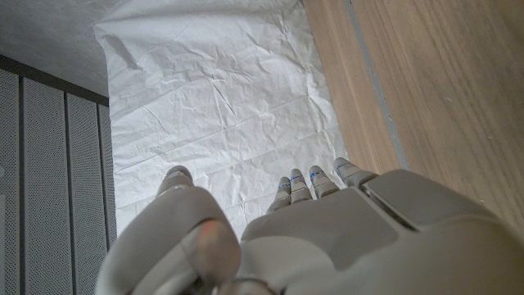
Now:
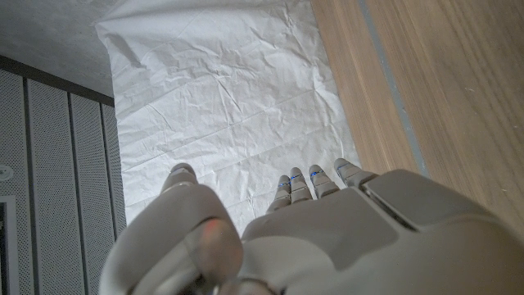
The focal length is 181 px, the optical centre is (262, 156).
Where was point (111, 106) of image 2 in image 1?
[107, 107]
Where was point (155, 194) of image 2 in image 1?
[147, 196]
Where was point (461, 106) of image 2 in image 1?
[441, 116]
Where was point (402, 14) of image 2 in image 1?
[386, 23]
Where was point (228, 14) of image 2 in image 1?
[225, 19]
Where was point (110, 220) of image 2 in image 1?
[103, 222]
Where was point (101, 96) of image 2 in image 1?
[98, 96]
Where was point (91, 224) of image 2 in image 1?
[82, 225]
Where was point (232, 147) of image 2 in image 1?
[226, 151]
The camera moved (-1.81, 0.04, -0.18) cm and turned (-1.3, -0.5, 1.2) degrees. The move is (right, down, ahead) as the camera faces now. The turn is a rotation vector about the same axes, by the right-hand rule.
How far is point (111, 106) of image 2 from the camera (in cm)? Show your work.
Same point in image 1: (107, 107)
Lens distortion: small
With the camera's turn undone = (107, 107) rotated by (1.3, 0.5, -1.2) degrees = (108, 106)
Shift in x = 108 - 111 = -3 px, too small to triangulate
Depth ≈ 154.2 cm
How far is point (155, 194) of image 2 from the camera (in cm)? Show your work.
Same point in image 1: (147, 196)
Lens distortion: small
With the camera's turn undone = (147, 196) rotated by (1.3, 0.5, -1.2) degrees = (151, 194)
Shift in x = 151 - 155 = -4 px, too small to triangulate
Depth ≈ 66.0 cm
